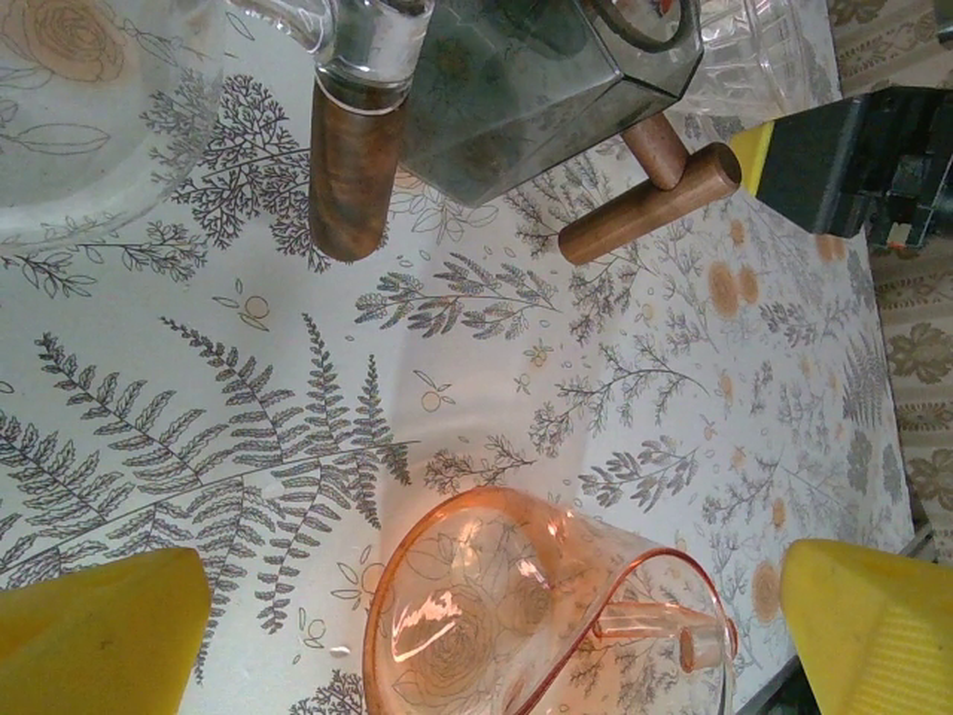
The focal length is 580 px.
To grab the wooden handle at <644, 209>, do I steer left or right? Use a full sentence.
=> The lateral correction needed for the wooden handle at <644, 209> is to the right.
how far forward along the tool axis is the wooden handle at <644, 209> relative to the finger tips
Use a full sentence.
=> Moving straight along its axis, the tool tip reaches the level of the wooden handle at <644, 209> after 16.3 cm.
up or down, end-effector frame, gripper line to the wooden handle at <644, 209>, how far
Use a full sentence.
=> The up/down move of the end effector in its own frame that lines it up with the wooden handle at <644, 209> is 2.5 cm up.
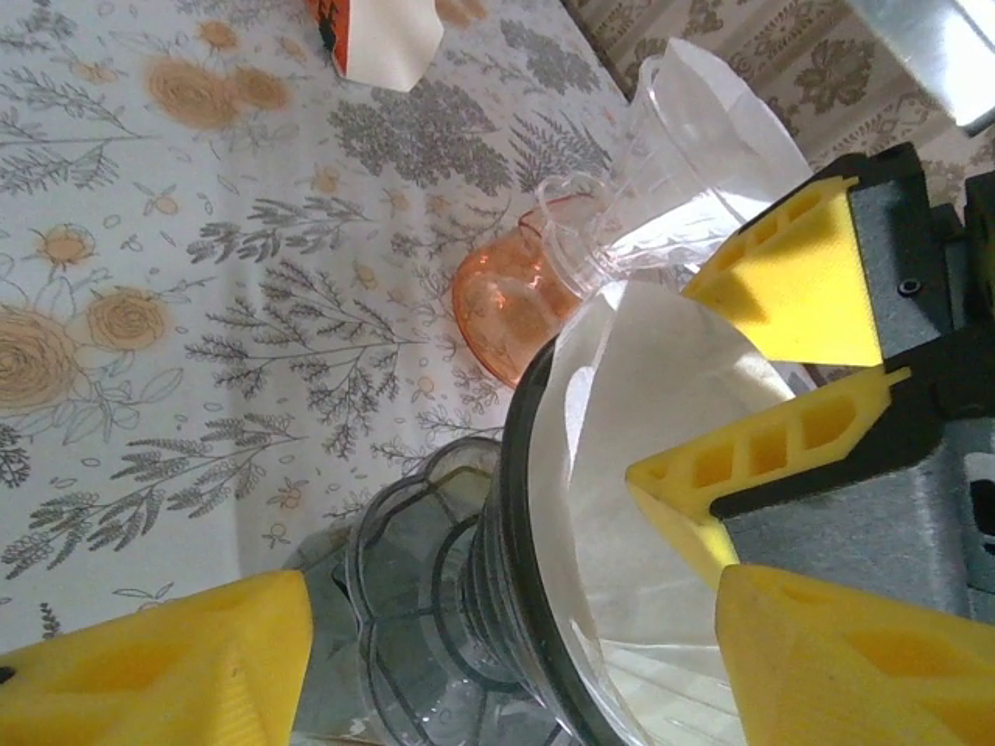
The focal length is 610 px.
To grab the white paper coffee filter at <655, 372>, do I steer left or right? Use a full sentence.
=> The lateral correction needed for the white paper coffee filter at <655, 372> is to the right.
how far forward along the tool axis is the white paper coffee filter at <655, 372> relative to the finger tips
Use a full sentence.
=> Moving straight along its axis, the tool tip reaches the level of the white paper coffee filter at <655, 372> after 6.6 cm.
up or down, end-effector frame, gripper line to the white paper coffee filter at <655, 372>, how far
Use a full sentence.
=> The up/down move of the end effector in its own frame that lines it up with the white paper coffee filter at <655, 372> is 0.7 cm up.
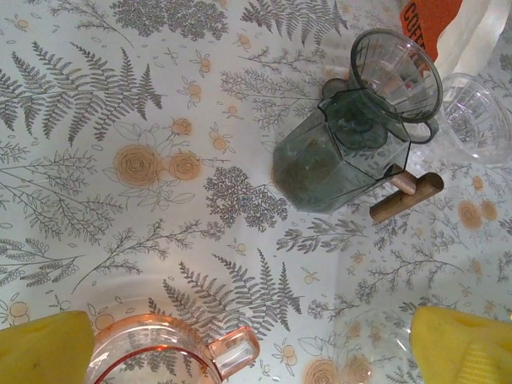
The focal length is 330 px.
To grab the wooden handle at <430, 183>, do I steer left or right? Use a full sentence.
=> The lateral correction needed for the wooden handle at <430, 183> is to the right.
how far forward along the tool axis is the wooden handle at <430, 183> relative to the finger tips
Use a full sentence.
=> Moving straight along its axis, the tool tip reaches the level of the wooden handle at <430, 183> after 18.6 cm.
